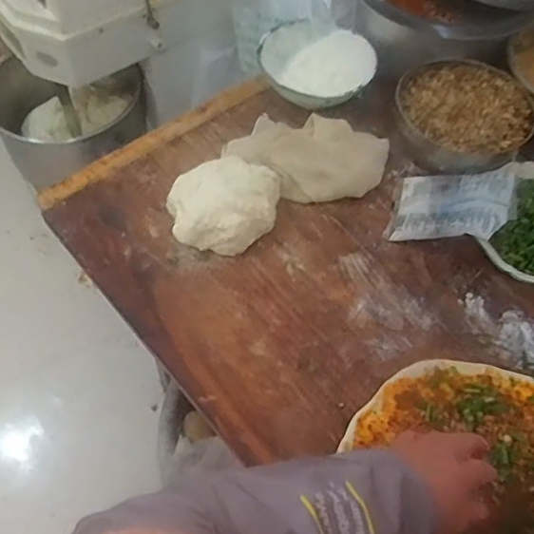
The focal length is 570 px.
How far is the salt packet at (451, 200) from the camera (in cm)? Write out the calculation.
Opposite edges: (393, 209), (515, 206)
True size ~ 16.1 cm
Apparent size = sqrt((515 - 393)**2 + (209 - 206)**2) = 122 px
Depth = focal length * true size / apparent size = 570 * 16.1 / 122 = 75.2 cm
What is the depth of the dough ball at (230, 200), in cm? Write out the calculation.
Opposite edges: (166, 200), (279, 200)
True size ~ 15.0 cm
Apparent size = 279 - 166 = 113 px
Depth = focal length * true size / apparent size = 570 * 15.0 / 113 = 75.7 cm
